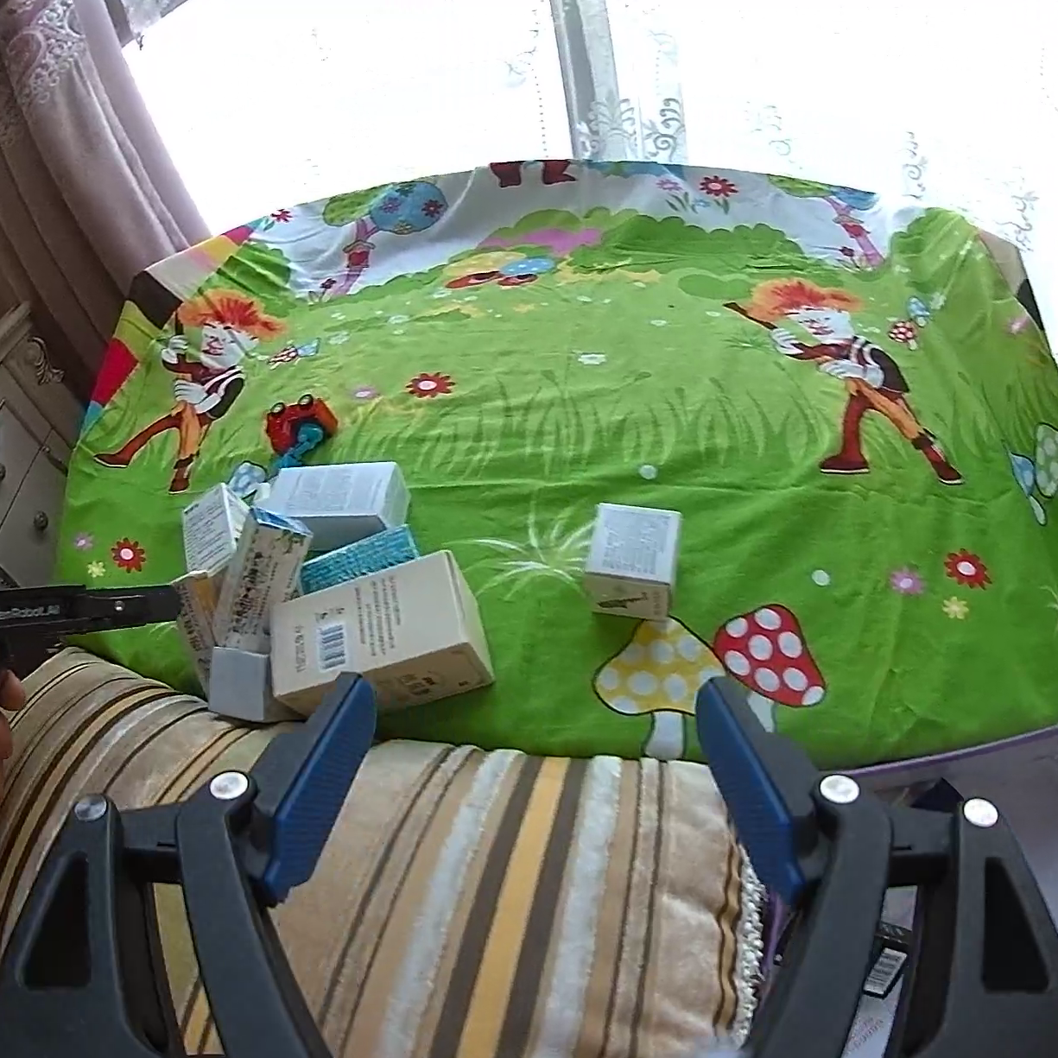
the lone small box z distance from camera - 23.9 centimetres
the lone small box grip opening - 4.1 centimetres
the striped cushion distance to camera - 13.8 centimetres
